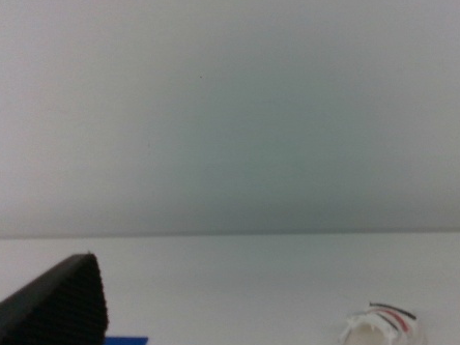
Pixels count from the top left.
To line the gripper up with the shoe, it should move 80 mm right and 180 mm down.
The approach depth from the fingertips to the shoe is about 203 mm.
